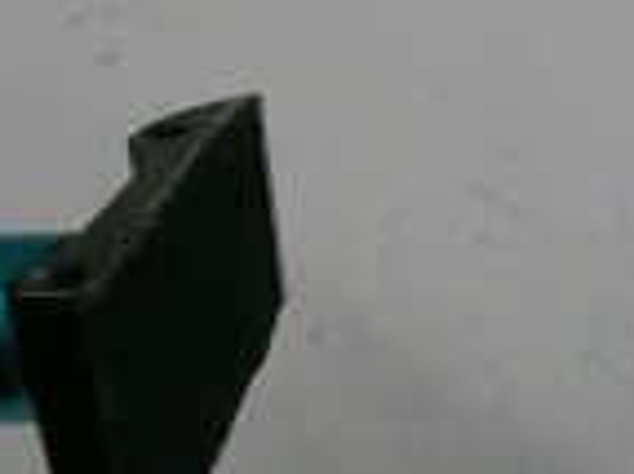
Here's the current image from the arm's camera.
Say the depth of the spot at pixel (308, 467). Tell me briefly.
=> Looks like 15.6 cm.
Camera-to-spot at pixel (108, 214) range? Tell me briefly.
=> Looks like 8.8 cm.
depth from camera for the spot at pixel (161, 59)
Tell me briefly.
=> 21.1 cm from the camera.
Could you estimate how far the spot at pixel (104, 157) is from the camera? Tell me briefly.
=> Depth: 19.7 cm.
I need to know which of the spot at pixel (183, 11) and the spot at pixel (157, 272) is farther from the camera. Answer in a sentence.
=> I'd go with the spot at pixel (183, 11).
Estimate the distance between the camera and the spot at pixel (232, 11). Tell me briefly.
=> Around 21.9 cm.
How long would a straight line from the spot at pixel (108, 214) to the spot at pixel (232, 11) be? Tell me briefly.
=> Estimated: 13.9 cm.
